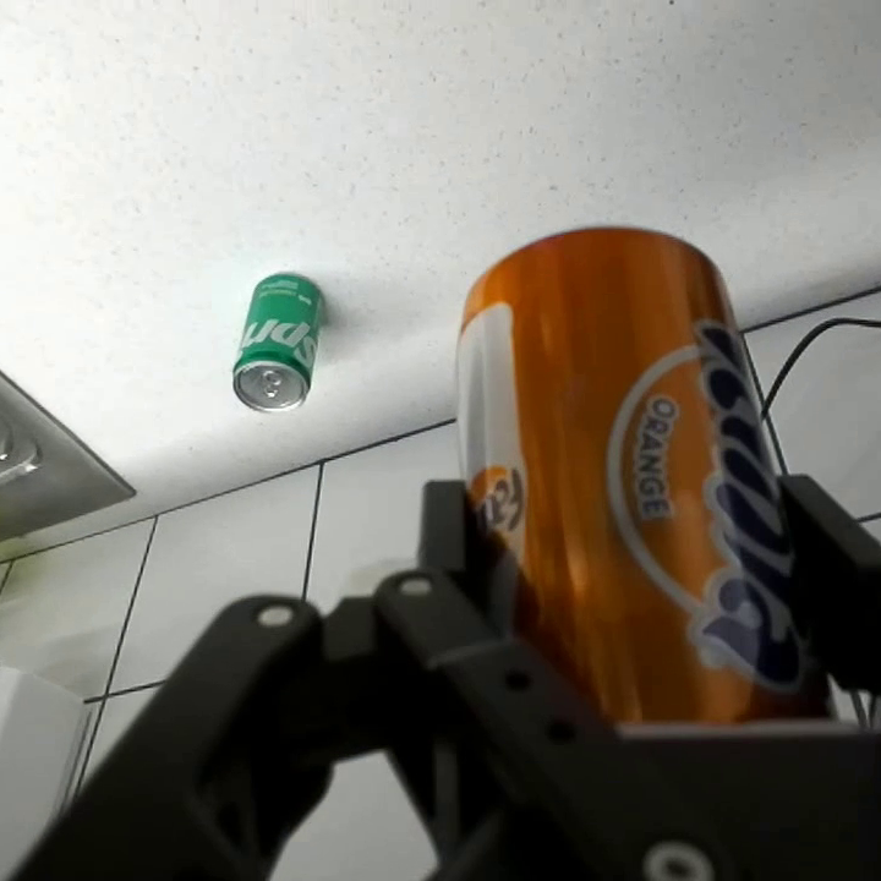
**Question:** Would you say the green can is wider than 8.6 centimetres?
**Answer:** no

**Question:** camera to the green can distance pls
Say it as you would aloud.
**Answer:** sixty-three centimetres

